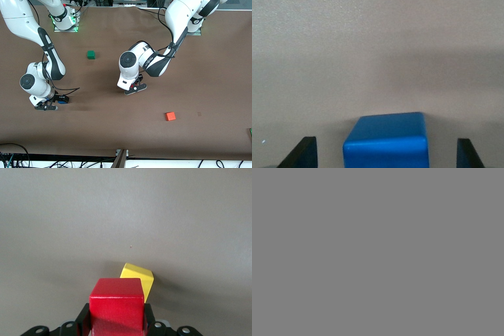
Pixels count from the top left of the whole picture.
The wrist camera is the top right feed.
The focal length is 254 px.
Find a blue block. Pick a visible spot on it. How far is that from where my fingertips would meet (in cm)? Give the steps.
Where the fingertips would meet: at (389, 145), depth ≈ 16.4 cm
Blue block: at (387, 159), depth ≈ 14.6 cm
Forward = object depth − fingertip depth = 14.6 − 16.4 = -1.8 cm
Right of the fingertips ≈ 0.0 cm
Down from the fingertips ≈ 0.2 cm
Distance = √(forward² + right² + down²) = √((-1.8)² + 0.0² + 0.2²) = 1.8 cm
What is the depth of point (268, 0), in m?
0.190
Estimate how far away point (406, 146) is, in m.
0.146
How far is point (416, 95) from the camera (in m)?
0.194
